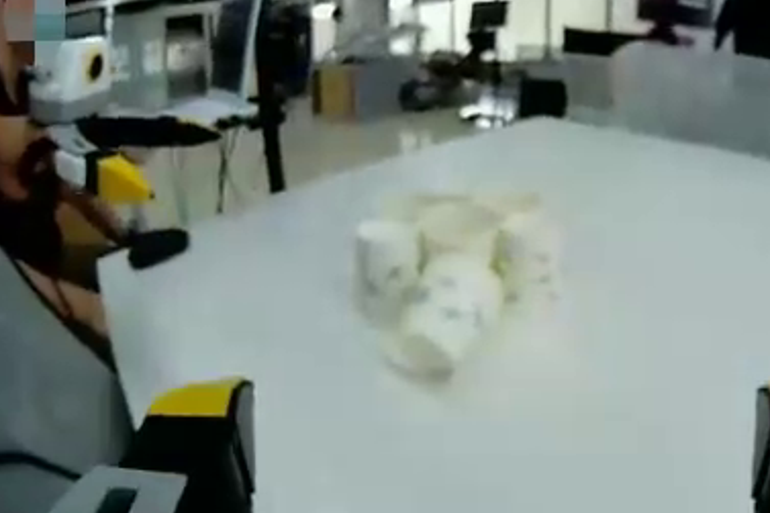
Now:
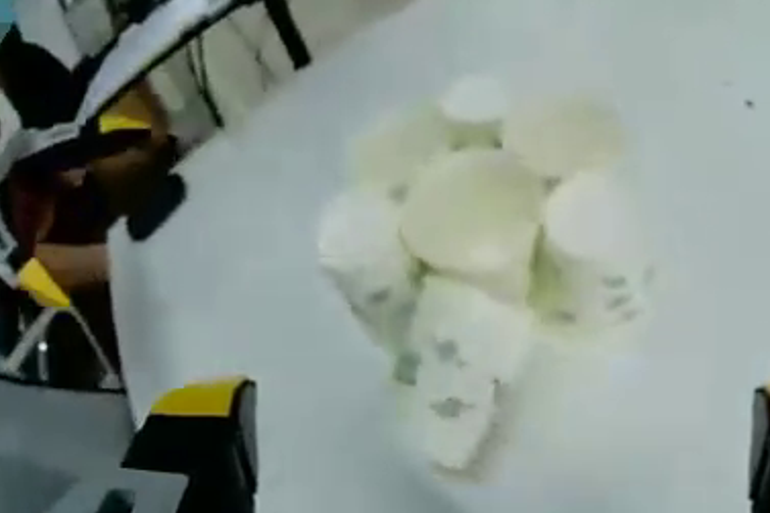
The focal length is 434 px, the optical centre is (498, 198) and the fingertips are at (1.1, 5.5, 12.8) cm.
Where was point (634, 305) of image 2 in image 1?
[555, 288]
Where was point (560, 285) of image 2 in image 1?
[511, 266]
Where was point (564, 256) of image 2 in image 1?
[516, 240]
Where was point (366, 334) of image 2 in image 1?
[368, 323]
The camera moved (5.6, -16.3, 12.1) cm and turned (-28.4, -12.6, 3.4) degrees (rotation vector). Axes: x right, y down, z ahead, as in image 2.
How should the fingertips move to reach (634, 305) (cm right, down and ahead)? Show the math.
Match in image 1: (555, 288)
Lens distortion: small
Corrected for the turn = (555, 288) rotated by (28.4, 12.6, -3.4) degrees = (660, 59)
Disparity in y = 59 - 305 = -246 px
Pixels from centre = 59 - 198 = -139 px
Depth = (focal length * move down - pixels from centre * move ahead) / disparity = (434 * (-16.3) - (-139) * 12.1) / (-246) = (-7074.2 - (-1681.9)) / (-246) = -5392.3 / (-246) = 21.9 cm
Right of the camera: about 7.2 cm
Down from the camera: about 5.7 cm
From the fingertips = (right, down, depth) - fingertips = (7.2, 5.7, 21.9) - (1.1, 5.5, 12.8) = (6.1, 0.2, 9.1) cm
Between the fingers? no
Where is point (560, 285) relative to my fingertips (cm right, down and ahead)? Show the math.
Match in image 1: (511, 266)
Lens distortion: small
Corrected for the turn = (511, 266) rotated by (28.4, 12.6, -3.4) degrees = (611, 38)
Disparity in y = 38 - 285 = -247 px
Pixels from centre = 38 - 198 = -160 px
Depth = (focal length * move down - pixels from centre * move ahead) / disparity = (434 * (-16.3) - (-160) * 12.1) / (-247) = (-7074.2 - (-1936)) / (-247) = -5138.2 / (-247) = 20.8 cm
Right of the camera = (x - centre x) * depth / focal length = (560 - 498) * 20.8 / 434 = 3.0 cm
Down from the camera = (y - centre y) * depth / focal length = (285 - 198) * 20.8 / 434 = 4.2 cm
From the fingertips = (right, down, depth) - fingertips = (3.0, 4.2, 20.8) - (1.1, 5.5, 12.8) = (1.9, -1.3, 8.0) cm
Between the fingers? no
